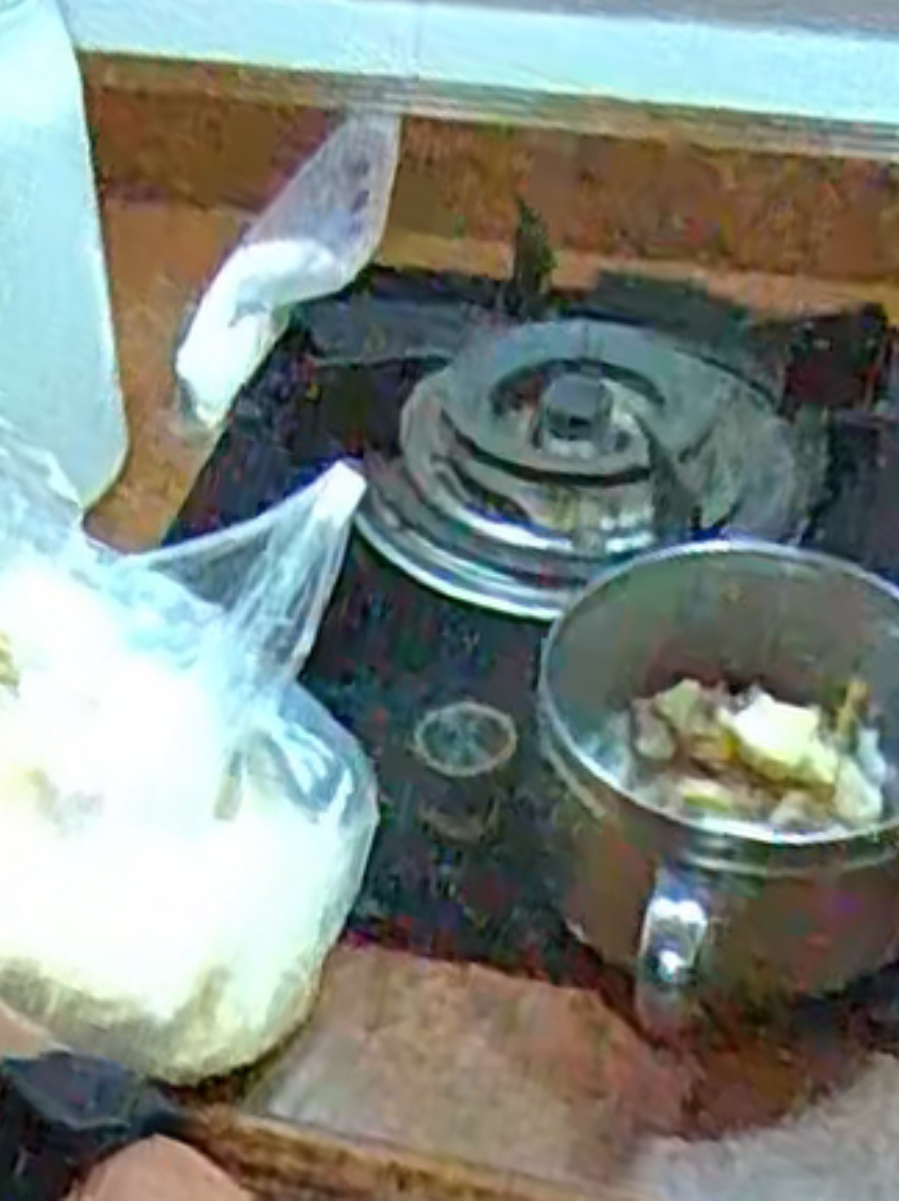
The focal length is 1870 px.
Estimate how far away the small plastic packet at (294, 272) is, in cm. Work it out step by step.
Endpoints: (401, 134), (178, 400)
Actual size ~ 16.3 cm
Size in the image = sqrt((401 - 178)**2 + (400 - 134)**2) = 347 px
Depth = focal length * actual size / size in the image = 1870 * 16.3 / 347 = 87.8 cm
